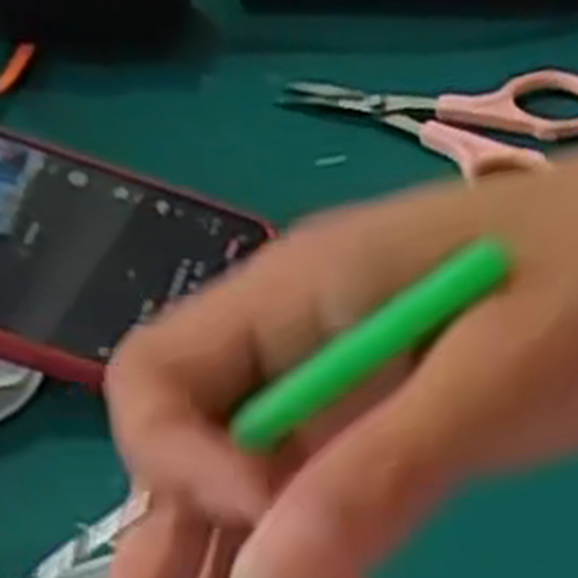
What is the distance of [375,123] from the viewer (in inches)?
18.73

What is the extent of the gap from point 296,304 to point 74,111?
25.9 centimetres

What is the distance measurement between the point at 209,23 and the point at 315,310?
0.293 m

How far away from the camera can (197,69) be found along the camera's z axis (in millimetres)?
515

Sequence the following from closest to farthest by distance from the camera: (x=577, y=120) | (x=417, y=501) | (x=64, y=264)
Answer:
(x=417, y=501), (x=64, y=264), (x=577, y=120)

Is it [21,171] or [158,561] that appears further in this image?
[21,171]

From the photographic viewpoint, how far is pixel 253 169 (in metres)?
0.478

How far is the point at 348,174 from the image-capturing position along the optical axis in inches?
18.50

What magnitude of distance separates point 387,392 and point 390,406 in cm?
1.1

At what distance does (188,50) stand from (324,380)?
0.292 meters

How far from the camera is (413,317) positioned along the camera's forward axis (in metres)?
0.246

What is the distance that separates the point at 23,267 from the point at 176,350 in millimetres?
153

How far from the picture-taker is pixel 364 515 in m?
0.234

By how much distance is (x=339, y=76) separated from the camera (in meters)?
0.497

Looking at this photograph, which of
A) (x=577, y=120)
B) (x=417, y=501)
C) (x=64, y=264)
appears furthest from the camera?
(x=577, y=120)

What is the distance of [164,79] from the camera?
51.1cm

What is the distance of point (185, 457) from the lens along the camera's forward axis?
0.250 m

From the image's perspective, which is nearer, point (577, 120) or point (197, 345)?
point (197, 345)

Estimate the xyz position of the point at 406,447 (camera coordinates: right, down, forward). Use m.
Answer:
(0.021, 0.028, 0.237)

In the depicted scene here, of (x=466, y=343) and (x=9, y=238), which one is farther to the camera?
(x=9, y=238)

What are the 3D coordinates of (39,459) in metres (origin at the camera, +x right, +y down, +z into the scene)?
(-0.070, 0.048, 0.383)

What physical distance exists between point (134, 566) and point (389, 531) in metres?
0.054

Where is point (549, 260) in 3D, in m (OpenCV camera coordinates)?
(0.047, -0.005, 0.246)
